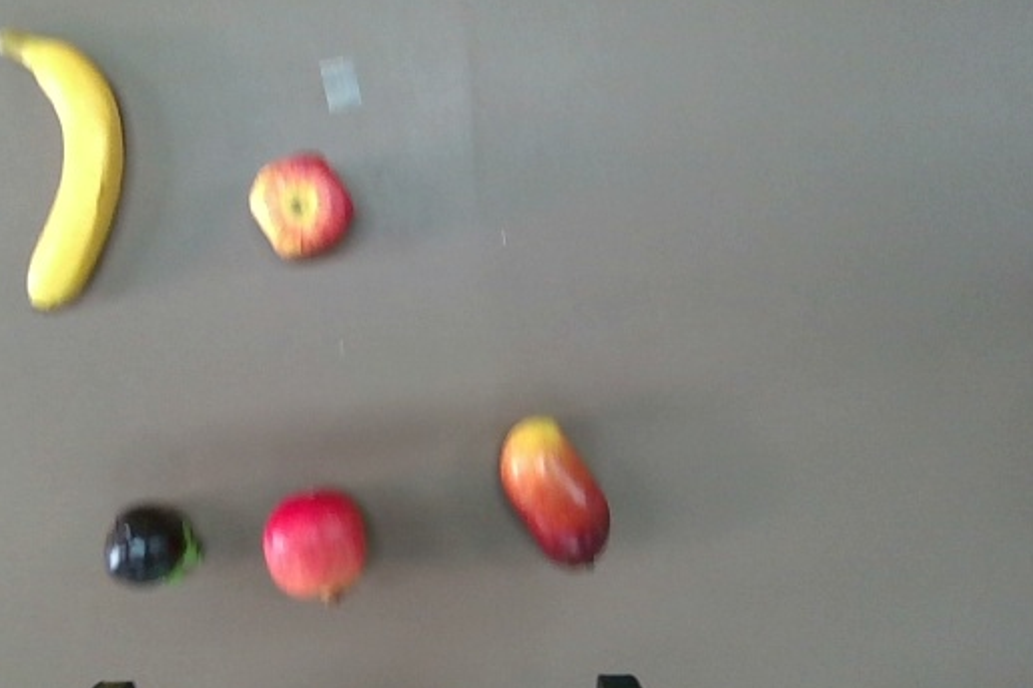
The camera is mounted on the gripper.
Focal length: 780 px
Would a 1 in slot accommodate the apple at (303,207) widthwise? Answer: no
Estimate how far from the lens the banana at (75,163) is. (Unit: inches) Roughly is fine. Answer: I'd say 21 in.
